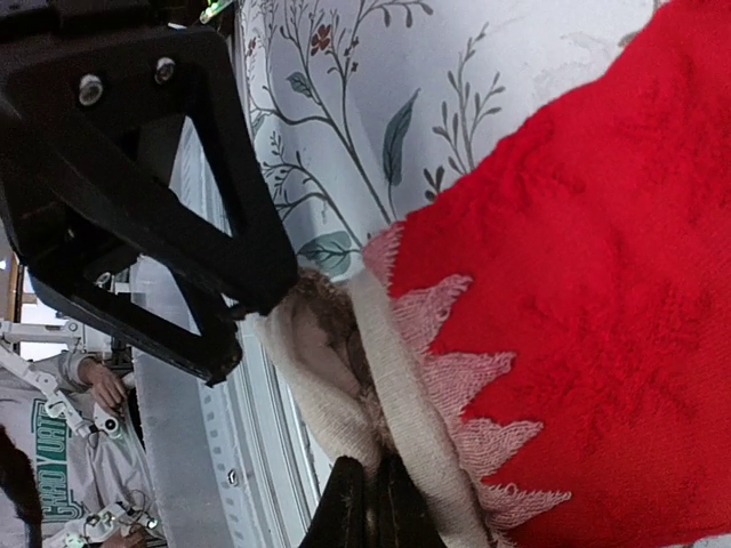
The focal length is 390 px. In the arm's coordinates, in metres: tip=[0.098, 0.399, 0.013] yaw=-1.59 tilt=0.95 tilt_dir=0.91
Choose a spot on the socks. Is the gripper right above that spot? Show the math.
Socks: pixel (594, 287)
Where the gripper would land: (372, 470)
Offset right in the picture ≈ 0.053 m
Offset up in the picture ≈ 0.046 m
Picture right, in the arm's axes = (cos(yaw), sin(yaw)) = (cos(-1.59), sin(-1.59)) = (-0.019, -1.000)
Picture up, in the arm's axes = (-sin(yaw), cos(yaw)) = (1.000, -0.019)
Move = offset right × picture right + offset up × picture up = 0.053 × (-0.019, -1.000) + 0.046 × (1.000, -0.019) = (0.045, -0.054) m
New position = tip + move = (0.098, 0.399) + (0.045, -0.054) = (0.143, 0.345) m
Distance to move = √(0.045² + (-0.054)²) = 0.070 m
Lined up (within 0.02 m)? 0.070 ≥ 0.02, so no
